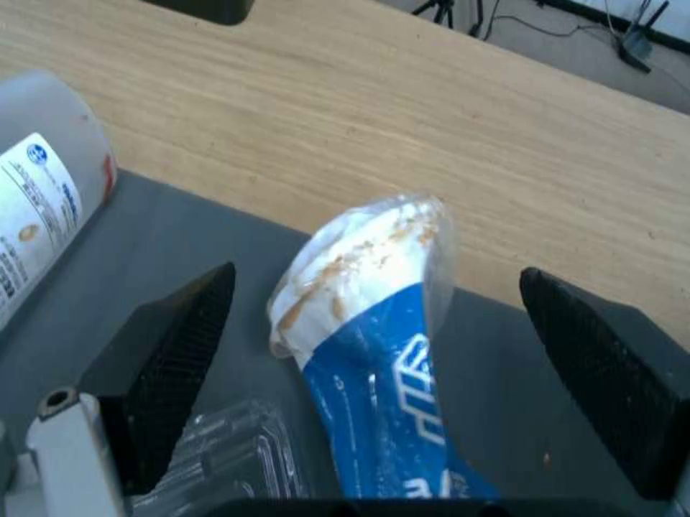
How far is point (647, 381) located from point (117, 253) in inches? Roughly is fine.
9 inches
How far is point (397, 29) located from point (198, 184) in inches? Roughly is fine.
10 inches
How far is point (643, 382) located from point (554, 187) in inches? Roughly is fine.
10 inches
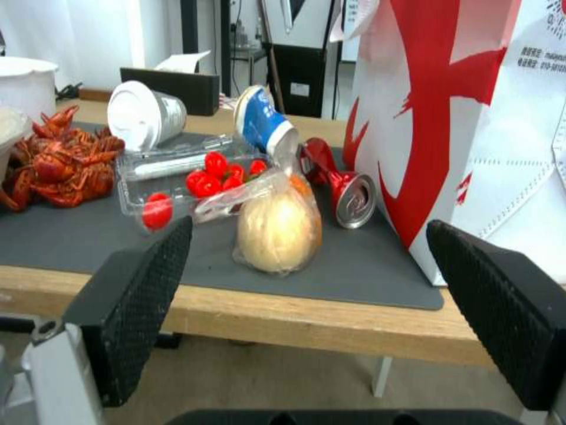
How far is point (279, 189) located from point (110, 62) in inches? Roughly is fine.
29 inches
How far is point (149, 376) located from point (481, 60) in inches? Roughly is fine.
47 inches
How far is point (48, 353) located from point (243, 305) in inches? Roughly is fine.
7 inches
